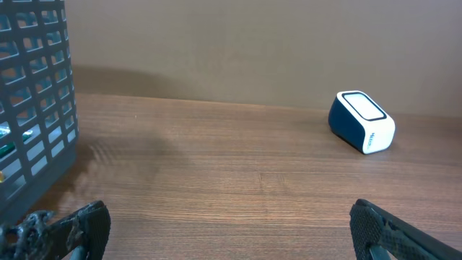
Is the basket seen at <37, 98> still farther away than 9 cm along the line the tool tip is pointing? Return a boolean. True
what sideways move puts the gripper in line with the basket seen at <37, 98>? 21.9 cm left.
